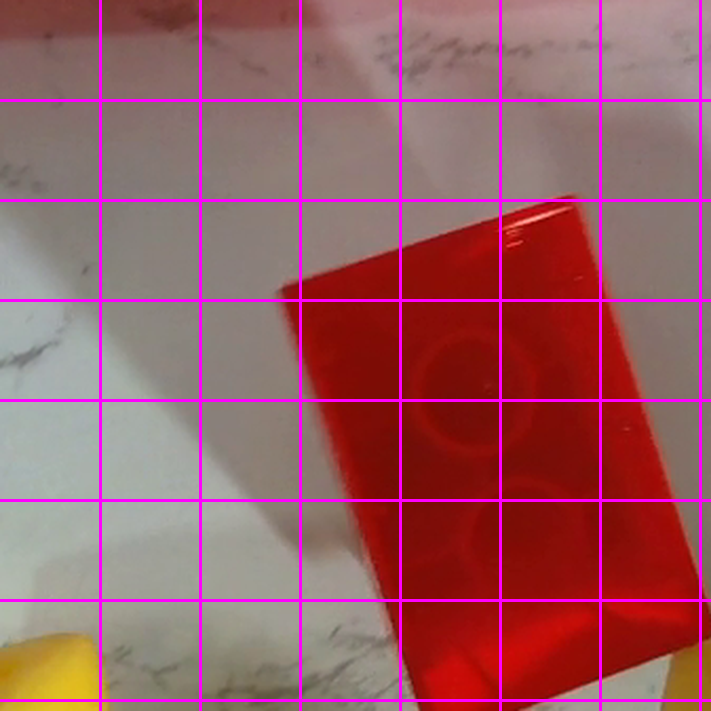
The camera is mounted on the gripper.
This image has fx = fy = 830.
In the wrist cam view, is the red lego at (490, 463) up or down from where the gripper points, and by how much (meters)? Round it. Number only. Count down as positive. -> -0.03
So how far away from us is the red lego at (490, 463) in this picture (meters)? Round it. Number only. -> 0.08
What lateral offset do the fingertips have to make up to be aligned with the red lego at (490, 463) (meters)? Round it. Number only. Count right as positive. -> 0.01
